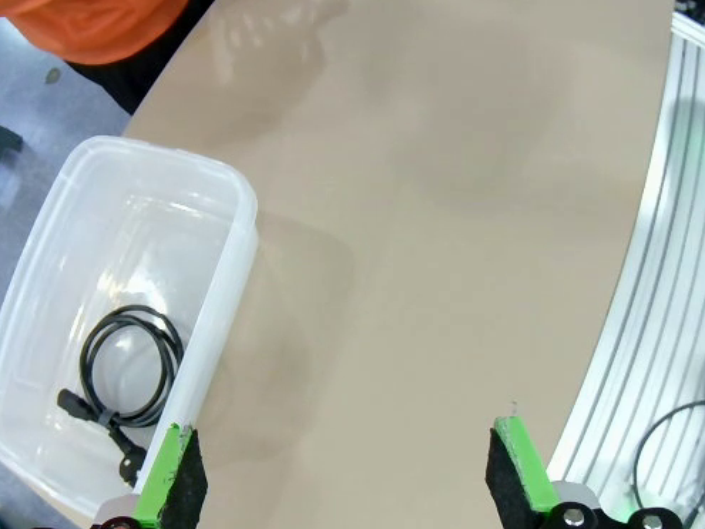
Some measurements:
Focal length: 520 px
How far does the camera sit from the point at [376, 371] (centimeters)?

49.5 centimeters.

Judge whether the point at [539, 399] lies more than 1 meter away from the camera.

No.

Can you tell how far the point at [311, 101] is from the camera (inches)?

22.9 inches.

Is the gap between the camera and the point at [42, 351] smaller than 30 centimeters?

No.

